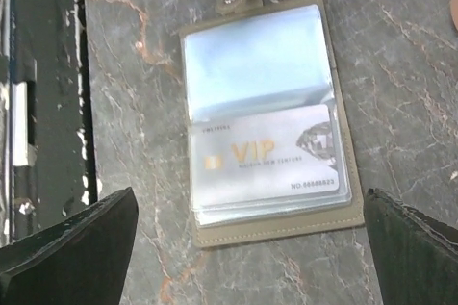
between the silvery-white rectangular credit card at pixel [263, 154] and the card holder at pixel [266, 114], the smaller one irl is the silvery-white rectangular credit card.
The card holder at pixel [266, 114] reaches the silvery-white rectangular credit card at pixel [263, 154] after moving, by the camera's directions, 0.2 cm left, 2.5 cm down and 0.7 cm back.
